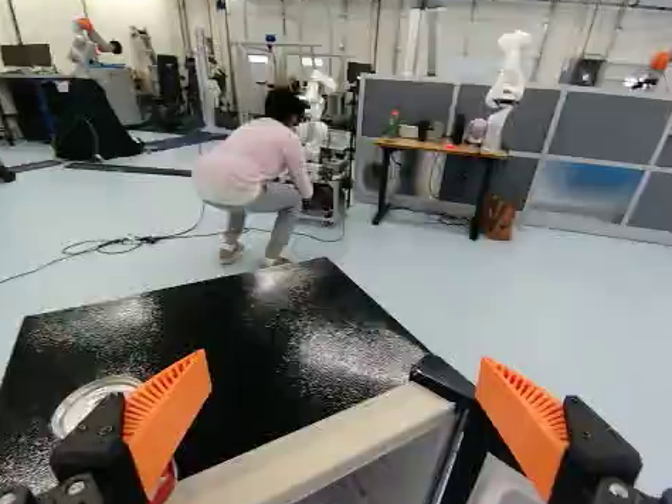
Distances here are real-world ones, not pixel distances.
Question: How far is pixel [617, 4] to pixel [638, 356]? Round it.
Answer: 25 feet

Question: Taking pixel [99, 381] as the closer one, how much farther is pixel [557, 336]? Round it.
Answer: 5 feet

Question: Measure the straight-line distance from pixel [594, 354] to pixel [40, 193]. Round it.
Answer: 16 feet

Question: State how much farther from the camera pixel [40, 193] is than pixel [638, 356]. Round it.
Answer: 6 feet

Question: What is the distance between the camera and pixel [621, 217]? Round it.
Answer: 10 feet

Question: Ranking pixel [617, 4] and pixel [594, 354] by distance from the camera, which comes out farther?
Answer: Pixel [617, 4]

